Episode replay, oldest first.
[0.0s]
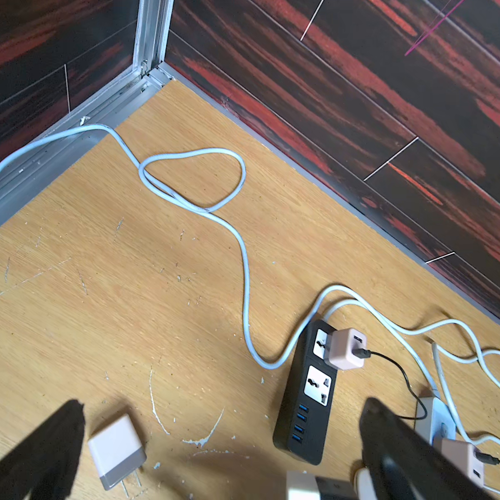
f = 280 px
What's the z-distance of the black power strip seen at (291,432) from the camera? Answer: About 32 cm
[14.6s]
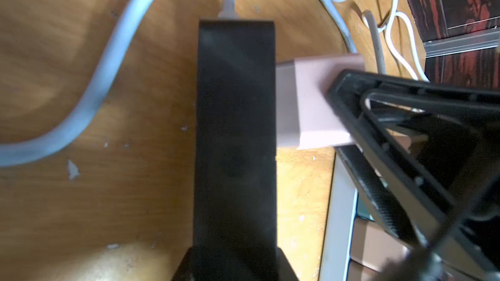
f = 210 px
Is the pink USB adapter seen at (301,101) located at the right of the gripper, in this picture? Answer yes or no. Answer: Yes
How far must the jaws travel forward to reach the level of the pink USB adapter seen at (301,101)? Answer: About 4 cm
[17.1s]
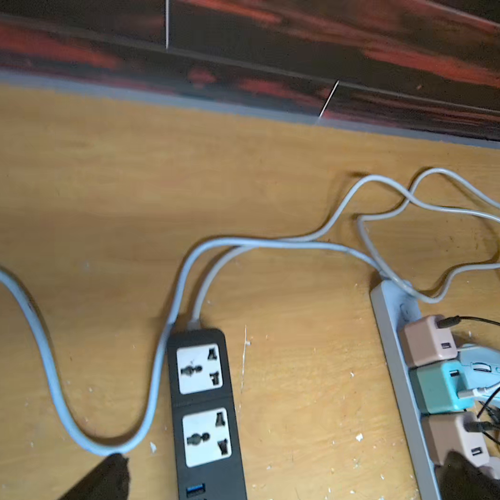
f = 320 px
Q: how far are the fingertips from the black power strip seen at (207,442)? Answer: About 17 cm
